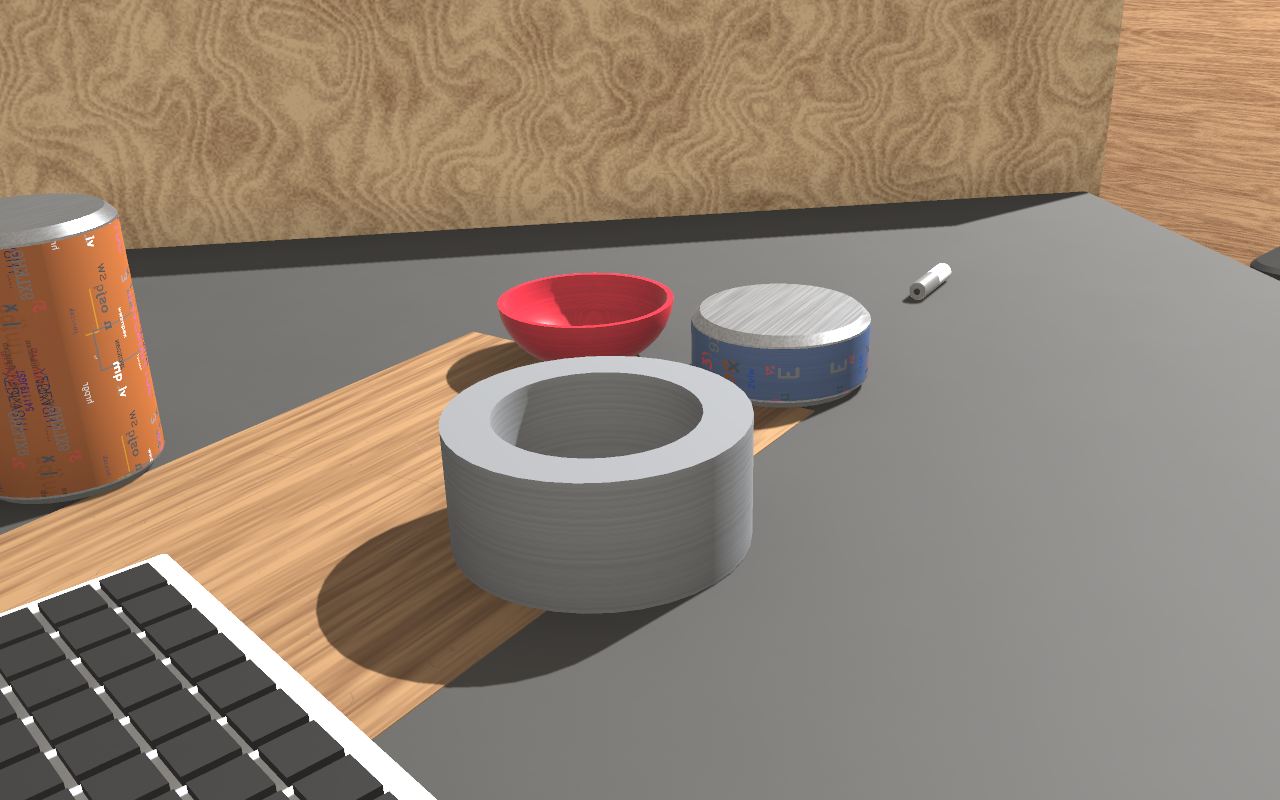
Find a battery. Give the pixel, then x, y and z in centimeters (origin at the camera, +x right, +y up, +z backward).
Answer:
(929,281), at (16.7, 6.8, -67.7)

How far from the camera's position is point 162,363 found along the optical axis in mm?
613

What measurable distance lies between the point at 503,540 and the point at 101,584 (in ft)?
0.427

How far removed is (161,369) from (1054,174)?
0.653 m

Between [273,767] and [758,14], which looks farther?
[758,14]

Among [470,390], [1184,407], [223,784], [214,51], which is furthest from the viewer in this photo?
[214,51]

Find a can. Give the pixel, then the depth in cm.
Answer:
(783,342), 52.2 cm

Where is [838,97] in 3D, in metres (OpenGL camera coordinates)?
(0.144, 0.219, -0.852)

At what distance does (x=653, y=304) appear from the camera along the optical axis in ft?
2.014

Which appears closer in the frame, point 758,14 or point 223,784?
point 223,784

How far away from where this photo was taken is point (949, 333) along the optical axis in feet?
2.043

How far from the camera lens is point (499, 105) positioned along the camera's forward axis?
0.822 m

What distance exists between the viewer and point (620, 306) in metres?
0.629

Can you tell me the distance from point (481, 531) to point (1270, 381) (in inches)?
15.25

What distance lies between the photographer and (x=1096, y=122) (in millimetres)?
886

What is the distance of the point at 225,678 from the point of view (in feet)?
1.084

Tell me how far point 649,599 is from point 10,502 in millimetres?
271

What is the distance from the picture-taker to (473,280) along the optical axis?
734 millimetres

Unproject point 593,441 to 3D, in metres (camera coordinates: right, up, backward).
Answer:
(-0.018, -0.016, -0.465)
